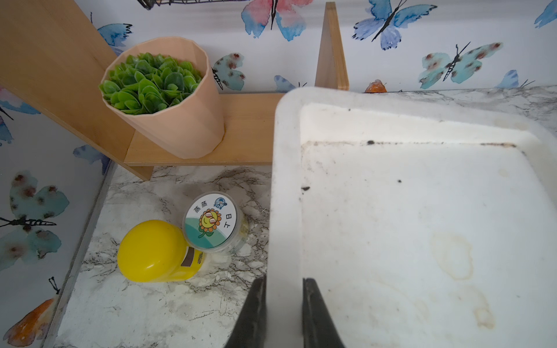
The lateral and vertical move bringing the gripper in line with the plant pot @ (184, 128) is 5 in to the left and 1 in up.
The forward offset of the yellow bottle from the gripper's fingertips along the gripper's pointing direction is 4 in.
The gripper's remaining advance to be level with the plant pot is 7 in.
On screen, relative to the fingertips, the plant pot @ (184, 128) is higher.
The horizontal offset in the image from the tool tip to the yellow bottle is 6 in to the left.
